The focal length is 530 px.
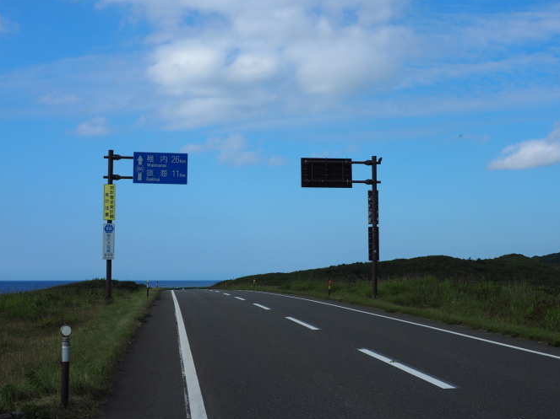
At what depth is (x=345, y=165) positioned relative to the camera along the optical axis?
2367 centimetres

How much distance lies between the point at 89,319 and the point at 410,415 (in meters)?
13.7

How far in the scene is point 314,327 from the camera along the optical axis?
13.1m

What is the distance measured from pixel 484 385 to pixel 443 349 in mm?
2965

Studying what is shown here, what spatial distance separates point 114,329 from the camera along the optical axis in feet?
41.7

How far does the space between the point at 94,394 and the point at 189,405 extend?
138 cm

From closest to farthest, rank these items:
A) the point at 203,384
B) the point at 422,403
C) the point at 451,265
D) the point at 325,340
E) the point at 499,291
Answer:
the point at 422,403 < the point at 203,384 < the point at 325,340 < the point at 499,291 < the point at 451,265

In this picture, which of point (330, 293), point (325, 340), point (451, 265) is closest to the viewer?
point (325, 340)

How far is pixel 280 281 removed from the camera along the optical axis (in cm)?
6567

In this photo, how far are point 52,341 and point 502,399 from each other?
1116 cm

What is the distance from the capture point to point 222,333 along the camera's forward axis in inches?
487

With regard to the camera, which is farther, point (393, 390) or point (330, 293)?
point (330, 293)

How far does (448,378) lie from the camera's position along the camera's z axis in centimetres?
724

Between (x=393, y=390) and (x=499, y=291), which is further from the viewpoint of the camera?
(x=499, y=291)

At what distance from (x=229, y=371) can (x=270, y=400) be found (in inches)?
74.8

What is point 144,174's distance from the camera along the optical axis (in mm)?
24704

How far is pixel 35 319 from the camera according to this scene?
18.7 metres

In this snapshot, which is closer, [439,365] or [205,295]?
[439,365]

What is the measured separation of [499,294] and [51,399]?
50.5ft

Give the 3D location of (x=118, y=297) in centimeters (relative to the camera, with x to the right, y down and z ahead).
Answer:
(-840, 458, 2738)

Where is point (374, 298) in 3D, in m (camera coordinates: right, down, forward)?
(4.04, 3.83, 22.36)

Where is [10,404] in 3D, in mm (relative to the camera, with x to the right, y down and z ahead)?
(-3094, 2242, 6034)

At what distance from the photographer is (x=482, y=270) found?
202 ft
